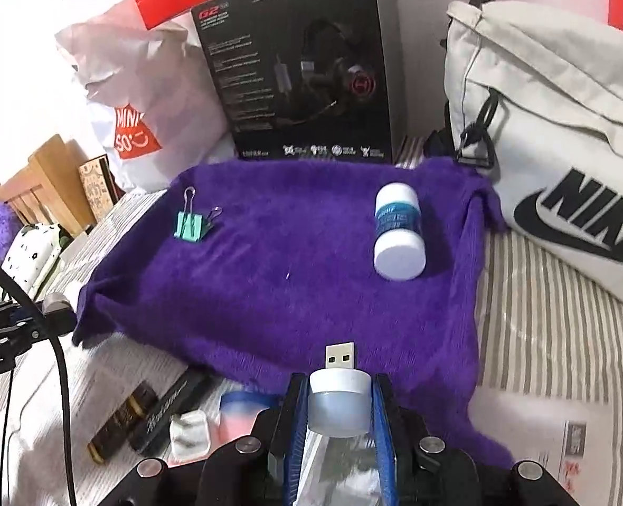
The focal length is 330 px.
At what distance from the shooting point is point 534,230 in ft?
0.694

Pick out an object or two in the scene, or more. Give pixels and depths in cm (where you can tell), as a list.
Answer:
- blue-and-white bottle (398,240): 20.9 cm
- small white USB light (338,394): 10.1 cm
- white plug (189,435): 15.3 cm
- black pen case (172,408)
- striped bedsheet (596,365): 14.4 cm
- grey Nike bag (596,169): 14.4 cm

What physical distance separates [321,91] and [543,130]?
225mm

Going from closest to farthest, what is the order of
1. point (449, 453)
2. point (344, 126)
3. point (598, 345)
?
point (449, 453) → point (598, 345) → point (344, 126)

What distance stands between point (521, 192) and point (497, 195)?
0.024 metres

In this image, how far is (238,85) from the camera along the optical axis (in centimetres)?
34.6

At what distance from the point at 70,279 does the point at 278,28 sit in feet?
1.318

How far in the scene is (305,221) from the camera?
11.84 inches

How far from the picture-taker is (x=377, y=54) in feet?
0.877

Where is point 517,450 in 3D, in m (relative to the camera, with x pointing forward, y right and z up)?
(0.124, 0.110, -0.103)

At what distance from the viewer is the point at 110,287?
0.273 metres

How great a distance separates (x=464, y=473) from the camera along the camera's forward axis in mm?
56

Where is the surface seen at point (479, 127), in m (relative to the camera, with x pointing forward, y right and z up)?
(0.203, 0.119, 0.096)

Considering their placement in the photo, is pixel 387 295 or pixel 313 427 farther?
pixel 387 295

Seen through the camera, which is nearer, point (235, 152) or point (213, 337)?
point (213, 337)

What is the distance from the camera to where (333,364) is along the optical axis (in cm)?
11.2

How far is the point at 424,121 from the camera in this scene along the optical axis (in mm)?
385

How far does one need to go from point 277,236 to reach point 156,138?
0.721 ft
